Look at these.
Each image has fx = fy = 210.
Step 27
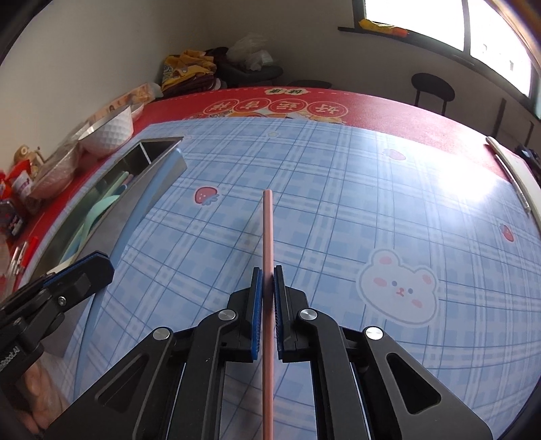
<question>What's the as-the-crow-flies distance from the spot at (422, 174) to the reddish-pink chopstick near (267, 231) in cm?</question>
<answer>About 19.3 cm.</answer>
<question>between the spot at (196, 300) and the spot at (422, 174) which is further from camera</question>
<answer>The spot at (422, 174).</answer>
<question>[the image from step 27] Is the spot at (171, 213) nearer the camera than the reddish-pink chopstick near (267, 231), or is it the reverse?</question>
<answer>The reddish-pink chopstick near (267, 231).</answer>
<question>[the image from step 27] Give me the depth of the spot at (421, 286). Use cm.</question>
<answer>About 11.4 cm.</answer>
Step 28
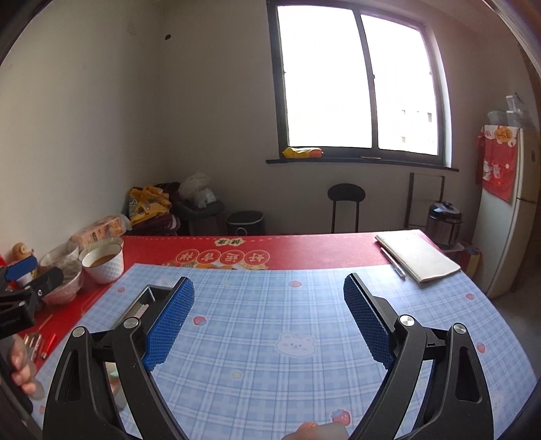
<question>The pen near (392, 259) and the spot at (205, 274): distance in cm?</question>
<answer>About 50.1 cm.</answer>
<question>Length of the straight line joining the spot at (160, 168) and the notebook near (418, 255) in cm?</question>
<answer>About 155.3 cm.</answer>
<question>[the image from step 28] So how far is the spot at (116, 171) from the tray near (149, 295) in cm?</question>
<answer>About 88.1 cm.</answer>
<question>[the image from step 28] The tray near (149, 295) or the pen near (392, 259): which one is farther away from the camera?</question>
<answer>The pen.</answer>
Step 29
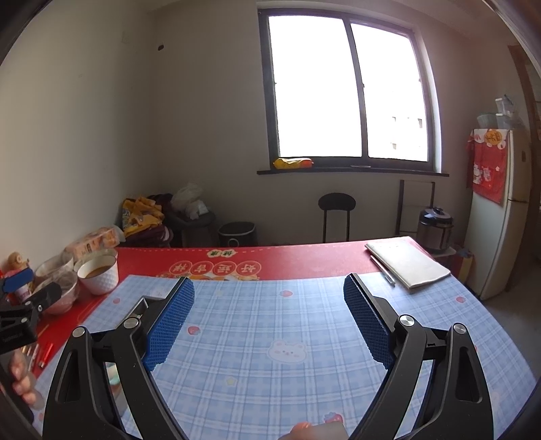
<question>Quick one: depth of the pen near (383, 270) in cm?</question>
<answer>About 49.1 cm.</answer>
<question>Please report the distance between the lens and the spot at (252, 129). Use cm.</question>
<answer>About 126.6 cm.</answer>
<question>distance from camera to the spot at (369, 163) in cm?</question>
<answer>About 137.4 cm.</answer>
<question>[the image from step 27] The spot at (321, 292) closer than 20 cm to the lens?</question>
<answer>Yes.</answer>
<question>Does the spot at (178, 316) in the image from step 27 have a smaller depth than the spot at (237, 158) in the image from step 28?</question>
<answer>Yes.</answer>
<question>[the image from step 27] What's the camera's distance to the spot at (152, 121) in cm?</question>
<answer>About 41.1 cm.</answer>
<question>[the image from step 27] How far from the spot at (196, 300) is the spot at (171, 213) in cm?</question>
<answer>About 9.7 cm.</answer>
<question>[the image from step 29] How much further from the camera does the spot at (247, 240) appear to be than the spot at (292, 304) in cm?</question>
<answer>About 83.5 cm.</answer>
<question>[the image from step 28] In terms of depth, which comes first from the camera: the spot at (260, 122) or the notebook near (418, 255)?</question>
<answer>The notebook near (418, 255).</answer>
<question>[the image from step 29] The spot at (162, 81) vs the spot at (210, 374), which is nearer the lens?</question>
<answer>The spot at (210, 374).</answer>
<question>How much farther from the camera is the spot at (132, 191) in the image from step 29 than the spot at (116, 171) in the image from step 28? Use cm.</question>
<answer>19.6 cm.</answer>
